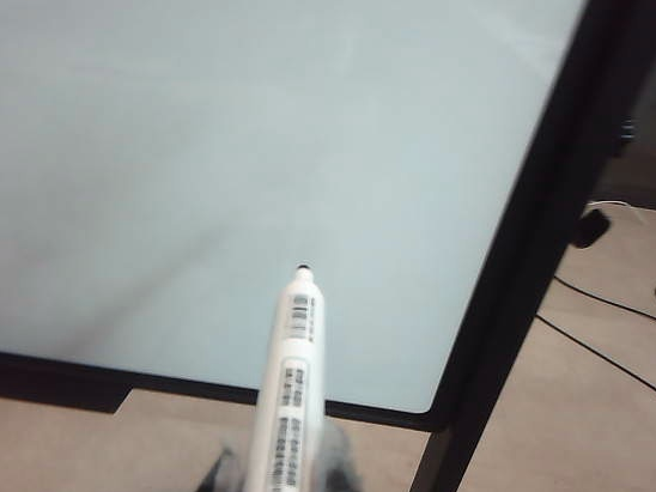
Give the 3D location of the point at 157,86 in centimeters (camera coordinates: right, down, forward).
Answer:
(-8.7, -8.1, 28.0)

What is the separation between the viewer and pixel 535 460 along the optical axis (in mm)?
1185

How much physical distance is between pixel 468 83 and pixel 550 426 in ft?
3.973

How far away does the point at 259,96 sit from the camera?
27.9 centimetres

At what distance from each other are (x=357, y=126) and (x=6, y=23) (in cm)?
18.0

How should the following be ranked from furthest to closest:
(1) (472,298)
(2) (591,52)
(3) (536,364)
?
1. (3) (536,364)
2. (1) (472,298)
3. (2) (591,52)

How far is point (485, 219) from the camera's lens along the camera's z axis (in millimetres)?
307

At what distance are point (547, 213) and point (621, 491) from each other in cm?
112.8

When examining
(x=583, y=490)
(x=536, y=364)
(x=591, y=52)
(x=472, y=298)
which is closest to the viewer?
(x=591, y=52)

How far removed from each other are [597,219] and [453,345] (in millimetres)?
119

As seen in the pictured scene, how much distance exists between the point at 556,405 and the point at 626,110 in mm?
1244

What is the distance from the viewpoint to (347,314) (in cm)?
35.0

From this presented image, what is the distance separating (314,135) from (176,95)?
2.89 inches

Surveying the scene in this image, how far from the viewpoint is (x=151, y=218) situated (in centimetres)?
32.1

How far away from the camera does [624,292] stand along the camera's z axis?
6.031 ft

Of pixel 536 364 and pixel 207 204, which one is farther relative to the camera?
pixel 536 364

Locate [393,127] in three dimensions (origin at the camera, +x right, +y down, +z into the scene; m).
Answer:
(0.034, -0.062, 0.282)

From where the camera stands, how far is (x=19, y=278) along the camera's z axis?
1.152 feet

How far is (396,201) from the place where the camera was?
0.305 meters

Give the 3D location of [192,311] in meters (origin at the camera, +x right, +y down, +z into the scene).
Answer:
(-0.089, 0.043, 0.357)

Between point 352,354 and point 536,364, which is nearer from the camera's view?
point 352,354

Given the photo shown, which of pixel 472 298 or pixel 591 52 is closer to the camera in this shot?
pixel 591 52

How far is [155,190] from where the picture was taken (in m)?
0.311
